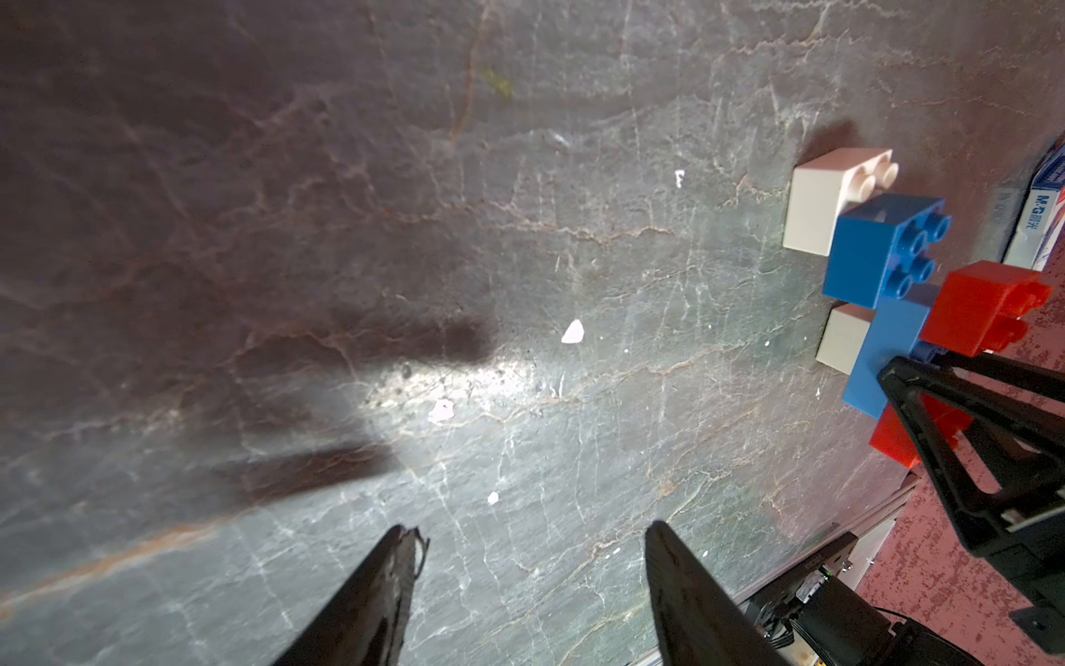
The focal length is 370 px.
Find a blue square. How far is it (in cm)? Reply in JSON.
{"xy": [885, 232], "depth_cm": 13.4}
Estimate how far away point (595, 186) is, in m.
0.110
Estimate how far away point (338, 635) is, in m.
0.063
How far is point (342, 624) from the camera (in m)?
0.065
